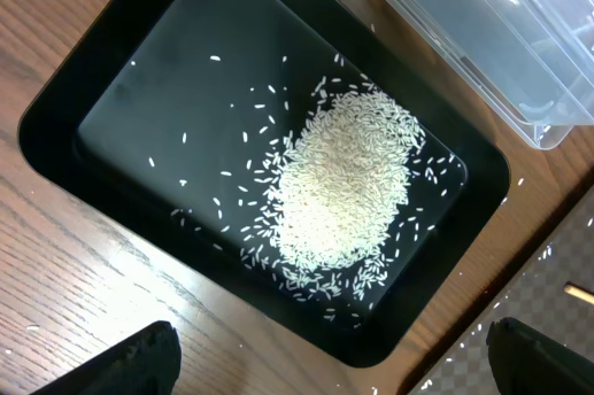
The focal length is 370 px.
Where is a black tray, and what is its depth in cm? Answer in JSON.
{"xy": [138, 90], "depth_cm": 24.6}
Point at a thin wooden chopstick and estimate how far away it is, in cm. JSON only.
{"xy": [579, 293], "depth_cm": 34.4}
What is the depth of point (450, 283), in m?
0.319
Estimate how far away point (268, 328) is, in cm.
29.1
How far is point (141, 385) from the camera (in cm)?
8.5
